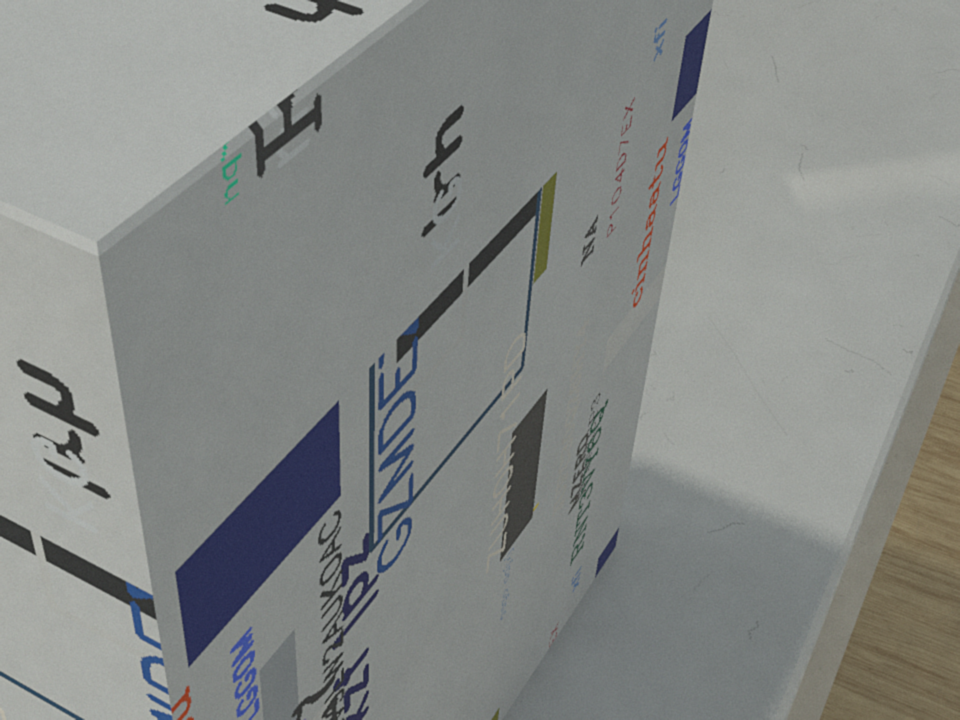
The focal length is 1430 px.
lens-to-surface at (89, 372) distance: 6 inches.
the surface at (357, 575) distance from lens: 8 inches.
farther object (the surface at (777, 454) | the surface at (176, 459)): The surface at (777, 454).
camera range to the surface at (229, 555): 7 inches.
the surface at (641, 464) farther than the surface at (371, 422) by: 8 inches.
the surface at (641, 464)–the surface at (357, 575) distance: 8 inches.
